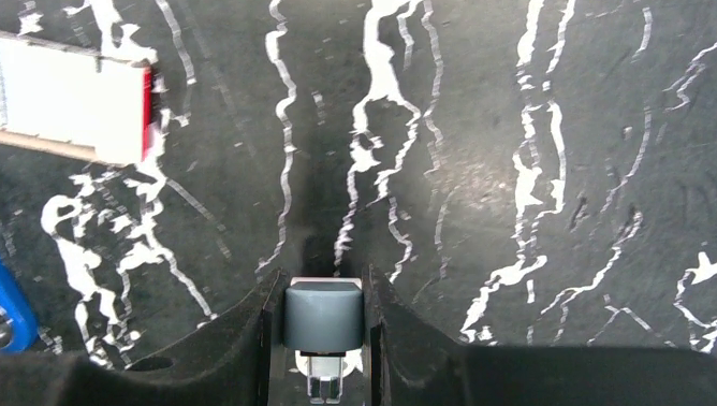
How much extra depth does point (x=259, y=298) have over point (x=643, y=373)? Give it in m.
0.080 metres.
What's the 3D distance point (x=106, y=351) to point (x=183, y=132)? Give it in m.
0.124 metres.
hey which is further back, point (x=183, y=132) or point (x=106, y=351)
Point (x=106, y=351).
what depth is point (x=245, y=287) at
Give it in m.
0.208 metres.
How far is it from point (x=573, y=269) over to point (x=643, y=373)? Give it in m.
0.179 metres.
